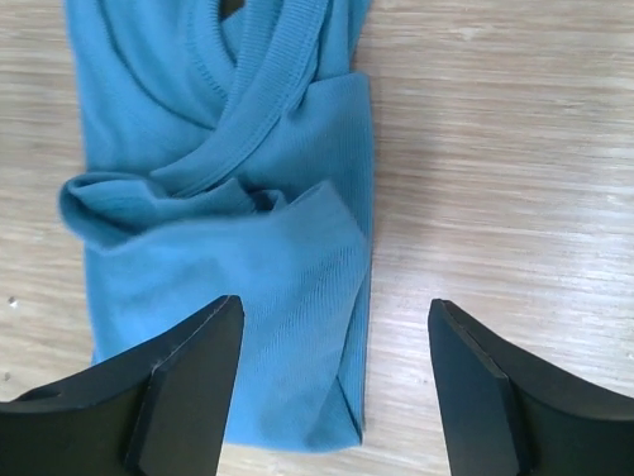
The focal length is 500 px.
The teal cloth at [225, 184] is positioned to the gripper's left.
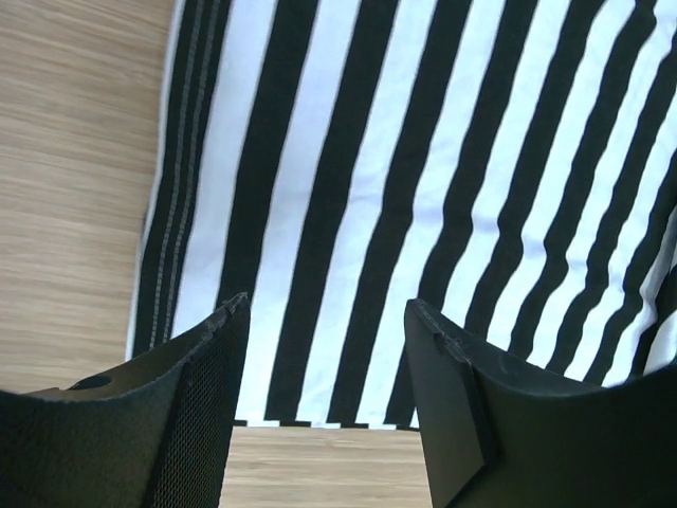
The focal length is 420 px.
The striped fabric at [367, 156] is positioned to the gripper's right.
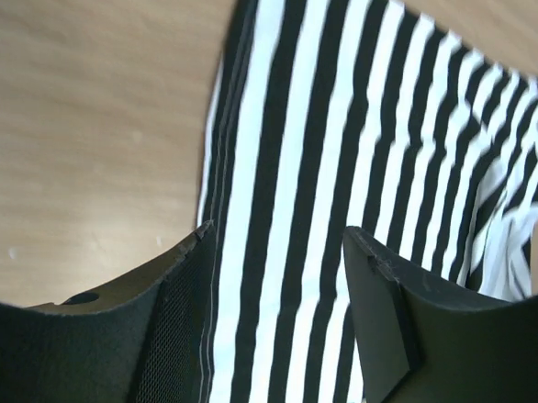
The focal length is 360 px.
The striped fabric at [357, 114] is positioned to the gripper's right.
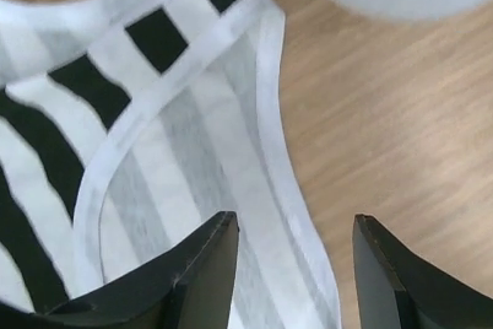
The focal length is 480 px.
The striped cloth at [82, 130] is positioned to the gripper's left.
